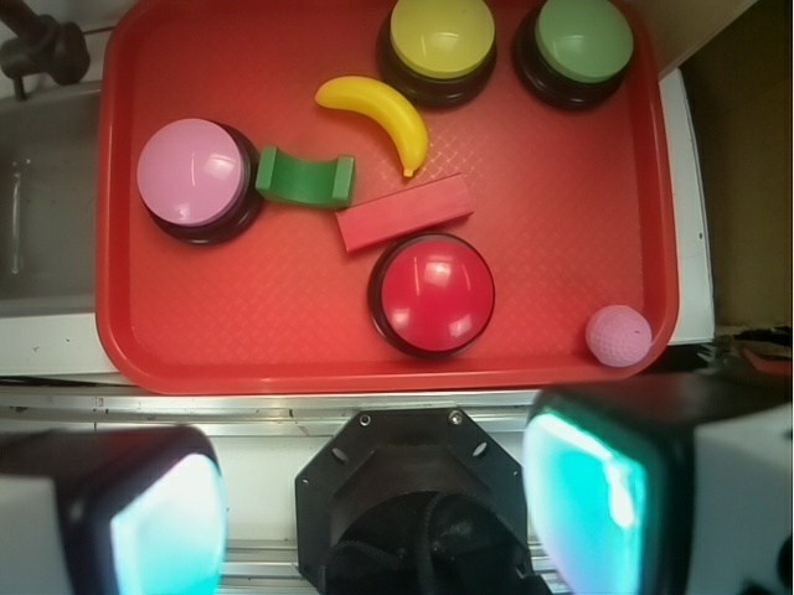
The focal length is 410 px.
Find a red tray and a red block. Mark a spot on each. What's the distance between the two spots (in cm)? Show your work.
Red tray: pixel (187, 336), depth: about 28.5 cm
Red block: pixel (406, 211), depth: about 27.3 cm
Offset across the image: about 17.5 cm
Depth offset = 28.5 - 27.3 = 1.2 cm
Distance = sqrt(offset across the image^2 + depth offset^2) = sqrt(17.5^2 + 1.2^2) = 17.5 cm
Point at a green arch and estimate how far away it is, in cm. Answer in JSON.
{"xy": [307, 177], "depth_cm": 27.5}
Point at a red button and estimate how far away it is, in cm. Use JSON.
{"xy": [434, 291], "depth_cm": 25.8}
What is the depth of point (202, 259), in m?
0.287
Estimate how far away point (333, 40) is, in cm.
29.5
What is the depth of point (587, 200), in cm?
29.1
